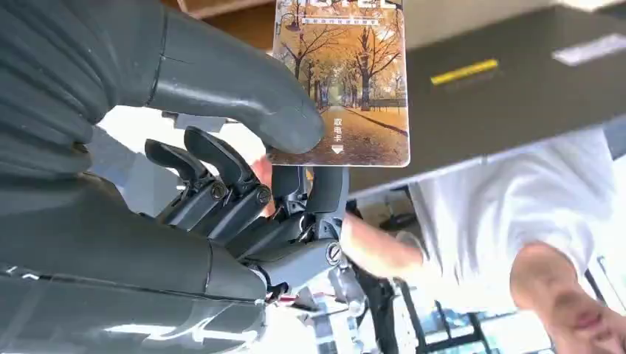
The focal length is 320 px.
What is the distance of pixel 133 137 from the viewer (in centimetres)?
48.2

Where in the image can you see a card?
(343, 81)
